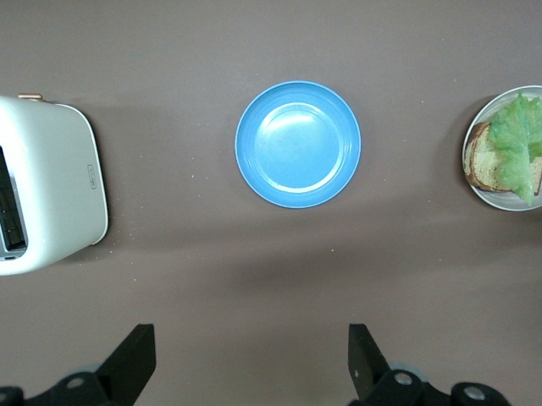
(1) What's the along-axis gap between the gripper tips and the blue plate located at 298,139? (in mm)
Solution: 381mm
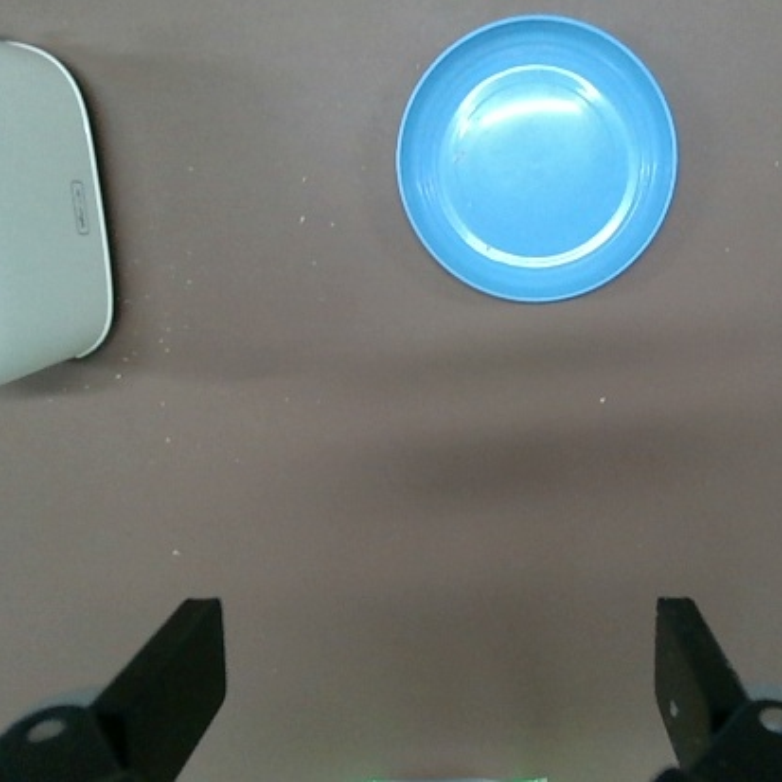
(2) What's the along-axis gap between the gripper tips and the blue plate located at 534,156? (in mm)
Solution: 385mm
